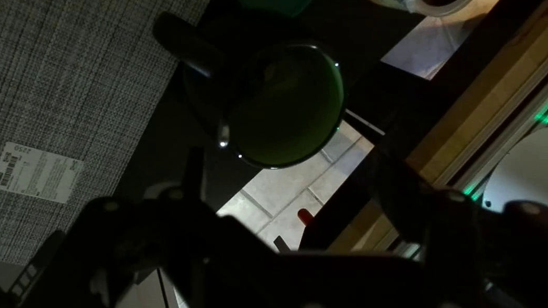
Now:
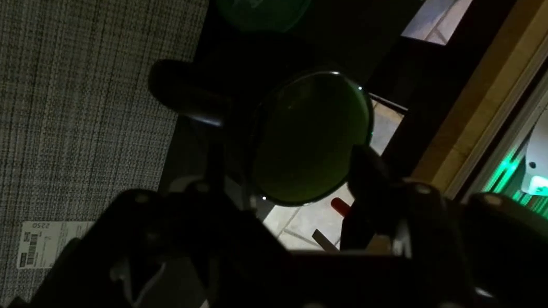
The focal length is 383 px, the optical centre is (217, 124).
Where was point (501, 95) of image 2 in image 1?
[471, 132]
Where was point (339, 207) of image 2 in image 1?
[304, 217]
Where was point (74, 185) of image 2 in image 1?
[62, 118]
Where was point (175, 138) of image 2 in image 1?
[164, 97]
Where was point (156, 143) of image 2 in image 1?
[147, 97]
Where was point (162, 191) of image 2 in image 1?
[142, 145]
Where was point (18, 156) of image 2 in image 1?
[16, 77]
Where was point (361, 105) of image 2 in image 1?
[337, 83]
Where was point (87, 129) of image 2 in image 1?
[86, 67]
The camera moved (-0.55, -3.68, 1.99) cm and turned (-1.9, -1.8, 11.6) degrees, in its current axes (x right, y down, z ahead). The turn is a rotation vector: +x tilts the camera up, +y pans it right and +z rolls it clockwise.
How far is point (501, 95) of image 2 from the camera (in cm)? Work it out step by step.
Same point in image 1: (471, 132)
Lens distortion: small
Corrected for the turn = (471, 132) rotated by (1.9, 1.8, -11.6) degrees = (484, 66)
Shift in y = 66 − 95 = -29 px
Pixels from centre = 66 − 124 = -58 px
Depth = (focal length × move down − pixels from centre × move ahead) / shift = (383 × (-3.68) − (-58) × 1.99) / (-29) = (-1409.44 − (-115.42)) / (-29) = -1294.02 / (-29) = 44.6 cm
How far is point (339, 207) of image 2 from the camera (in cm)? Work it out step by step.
Same point in image 1: (304, 217)
Lens distortion: small
Corrected for the turn = (304, 217) rotated by (1.9, 1.8, -11.6) degrees = (332, 184)
Shift in y = 184 − 207 = -23 px
Pixels from centre = 184 − 124 = 60 px
Depth = (focal length × move down − pixels from centre × move ahead) / shift = (383 × (-3.68) − 60 × 1.99) / (-23) = (-1409.44 − 119.4) / (-23) = -1528.84 / (-23) = 66.5 cm
